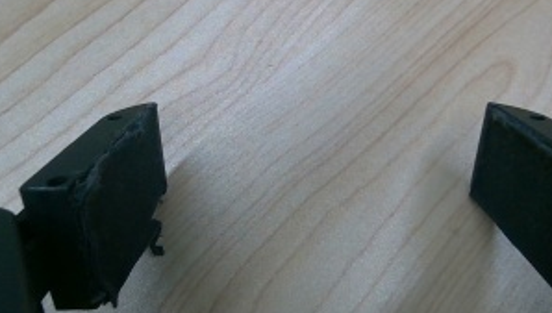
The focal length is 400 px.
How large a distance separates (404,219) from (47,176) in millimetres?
76

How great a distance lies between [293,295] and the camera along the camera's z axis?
92mm

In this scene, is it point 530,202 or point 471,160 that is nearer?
point 530,202

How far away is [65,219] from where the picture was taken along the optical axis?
6.1 centimetres

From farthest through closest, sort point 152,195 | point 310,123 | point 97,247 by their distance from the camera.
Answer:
point 310,123 > point 152,195 > point 97,247

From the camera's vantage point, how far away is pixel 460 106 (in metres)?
0.109

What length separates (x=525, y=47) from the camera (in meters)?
0.116

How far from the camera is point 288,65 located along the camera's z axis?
11.5cm

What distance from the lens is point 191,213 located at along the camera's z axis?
0.328 ft

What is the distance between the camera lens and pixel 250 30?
0.395 feet

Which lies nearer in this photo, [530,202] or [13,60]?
[530,202]

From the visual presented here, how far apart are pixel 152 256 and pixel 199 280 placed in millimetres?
13

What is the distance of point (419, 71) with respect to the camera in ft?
0.372

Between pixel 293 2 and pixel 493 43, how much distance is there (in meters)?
0.062

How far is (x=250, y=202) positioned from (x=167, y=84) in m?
0.042

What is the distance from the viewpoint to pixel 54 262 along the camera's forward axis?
63mm

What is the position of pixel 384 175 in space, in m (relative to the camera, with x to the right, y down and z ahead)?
(0.028, 0.005, 0.102)

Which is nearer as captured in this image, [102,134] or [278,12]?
[102,134]

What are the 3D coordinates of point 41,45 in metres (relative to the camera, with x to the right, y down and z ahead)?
(-0.070, -0.033, 0.120)

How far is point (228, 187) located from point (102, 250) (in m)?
0.040

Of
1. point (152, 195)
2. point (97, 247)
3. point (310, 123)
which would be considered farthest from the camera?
point (310, 123)

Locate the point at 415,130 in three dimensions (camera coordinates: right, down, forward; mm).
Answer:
(38, -7, 107)

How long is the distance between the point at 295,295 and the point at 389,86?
0.202 feet
